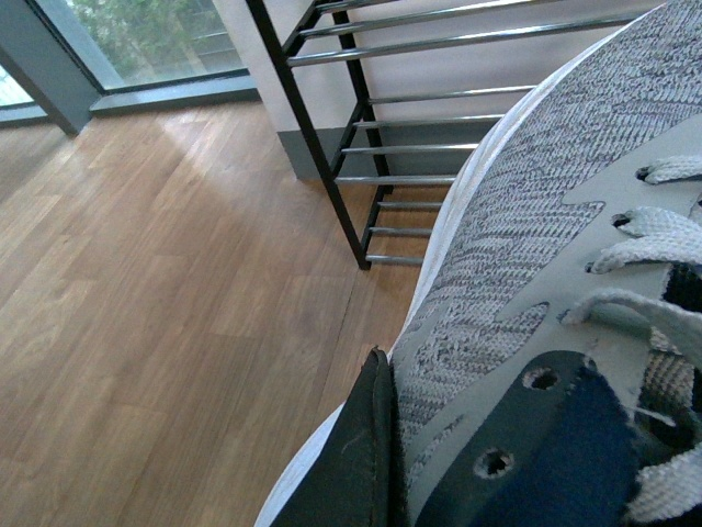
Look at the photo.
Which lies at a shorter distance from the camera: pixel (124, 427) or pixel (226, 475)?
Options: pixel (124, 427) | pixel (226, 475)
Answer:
pixel (226, 475)
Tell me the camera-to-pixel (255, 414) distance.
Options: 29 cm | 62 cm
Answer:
62 cm
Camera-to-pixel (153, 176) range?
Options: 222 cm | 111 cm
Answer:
111 cm
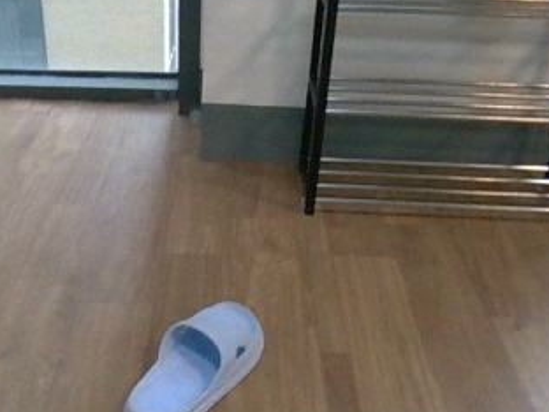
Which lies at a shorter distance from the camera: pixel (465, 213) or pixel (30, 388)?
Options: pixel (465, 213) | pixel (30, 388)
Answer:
pixel (30, 388)
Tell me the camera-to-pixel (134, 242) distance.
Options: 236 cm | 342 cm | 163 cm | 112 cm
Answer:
112 cm
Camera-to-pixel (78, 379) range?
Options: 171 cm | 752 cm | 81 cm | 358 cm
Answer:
81 cm
